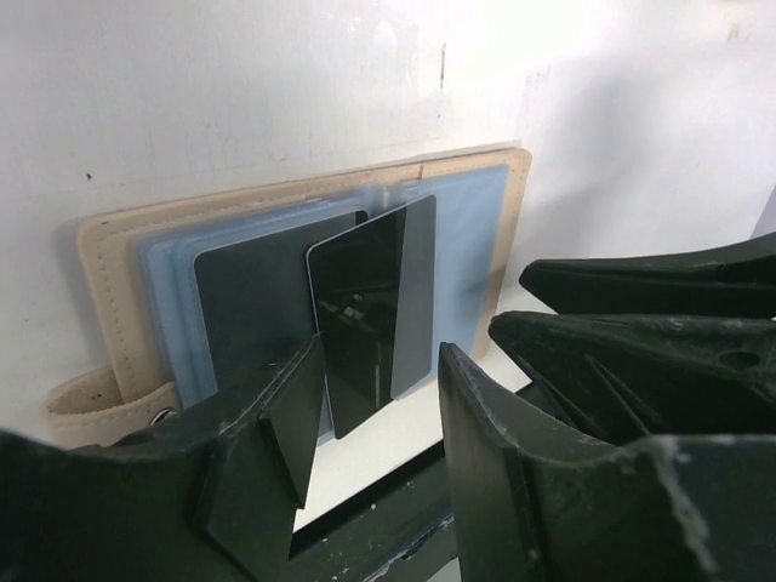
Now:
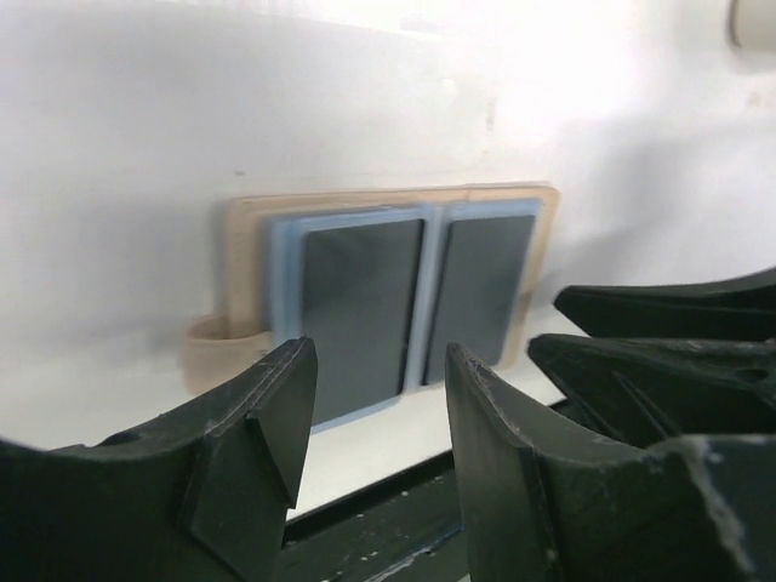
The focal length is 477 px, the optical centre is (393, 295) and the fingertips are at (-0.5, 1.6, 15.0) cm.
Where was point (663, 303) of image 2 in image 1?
[645, 279]
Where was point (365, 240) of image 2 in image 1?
[285, 249]
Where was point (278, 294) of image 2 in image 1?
[173, 335]
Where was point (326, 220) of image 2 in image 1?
[226, 232]
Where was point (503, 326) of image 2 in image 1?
[474, 314]
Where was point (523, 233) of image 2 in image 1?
[490, 207]
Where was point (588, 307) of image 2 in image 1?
[560, 286]
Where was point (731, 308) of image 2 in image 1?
[725, 283]
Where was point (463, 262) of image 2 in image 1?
[421, 253]
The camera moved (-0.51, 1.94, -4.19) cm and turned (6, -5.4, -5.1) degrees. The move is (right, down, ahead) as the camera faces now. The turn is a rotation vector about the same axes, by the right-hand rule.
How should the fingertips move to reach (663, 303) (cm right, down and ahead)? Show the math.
Same point in image 1: (645, 279)
Lens distortion: small
Without the rotation = (645, 279) rotated by (-6, 5.4, 5.1) degrees = (705, 355)
Shift in y = 355 - 303 = 52 px
Pixels from centre = 355 - 295 = 60 px
Depth = (focal length * move down - pixels from centre * move ahead) / shift = (477 * 1.94 - 60 * (-4.19)) / 52 = (925.38 - (-251.4)) / 52 = 1176.78 / 52 = 22.6 cm
Right of the camera ~ 12.9 cm
Down from the camera ~ 0.4 cm
Offset = (right, down, depth) - fingertips = (12.9, 0.4, 22.6) - (-0.5, 1.6, 15.0) = (13.4, -1.2, 7.6) cm
Would the fingertips close on that exact spot? no
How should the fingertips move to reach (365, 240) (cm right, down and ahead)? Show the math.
Same point in image 1: (285, 249)
Lens distortion: small
Without the rotation = (285, 249) rotated by (-6, 5.4, 5.1) degrees = (334, 292)
Shift in y = 292 - 240 = 52 px
Pixels from centre = 292 - 295 = -3 px
Depth = (focal length * move down - pixels from centre * move ahead) / shift = (477 * 1.94 - (-3) * (-4.19)) / 52 = (925.38 - 12.57) / 52 = 912.81 / 52 = 17.6 cm
Right of the camera = (x - centre x) * depth / focal length = (365 - 393) * 17.6 / 477 = -1.0 cm
Down from the camera = (y - centre y) * depth / focal length = (240 - 295) * 17.6 / 477 = -2.0 cm
Offset = (right, down, depth) - fingertips = (-1.0, -2.0, 17.6) - (-0.5, 1.6, 15.0) = (-0.5, -3.6, 2.6) cm
Would the fingertips close on that exact spot? no
